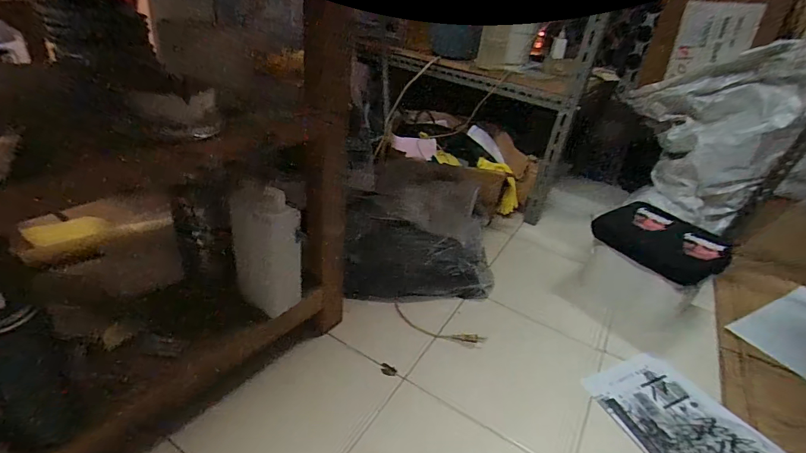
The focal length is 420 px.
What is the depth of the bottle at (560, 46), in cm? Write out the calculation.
Opposite edges: (563, 30), (556, 59)
Actual span ≈ 8.2 cm
Span in the image = √((563 - 556)² + (59 - 30)²) = 30 px
Depth = focal length × actual span / span in the image = 420 × 8.2 / 30 = 114.8 cm
